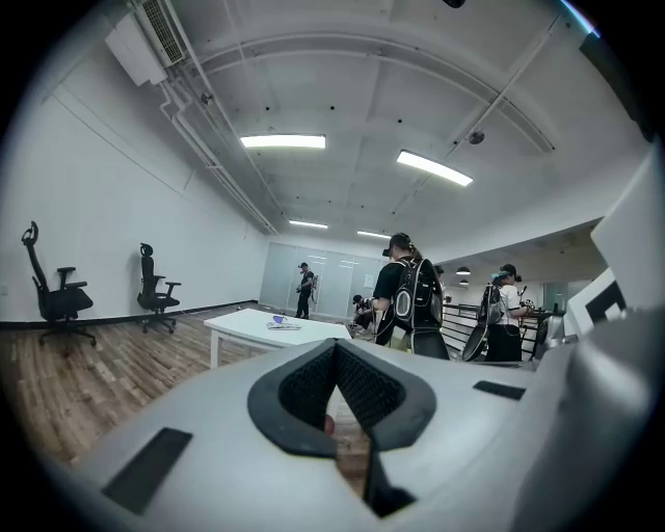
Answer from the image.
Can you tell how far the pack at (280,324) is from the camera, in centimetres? 92.9 centimetres
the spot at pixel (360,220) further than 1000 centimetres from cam no
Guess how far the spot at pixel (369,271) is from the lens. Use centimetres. 559.0 centimetres
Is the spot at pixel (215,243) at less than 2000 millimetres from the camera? no
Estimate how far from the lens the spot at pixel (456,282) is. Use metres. 5.425 metres
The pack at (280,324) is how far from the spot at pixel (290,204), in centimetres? 465.6 centimetres
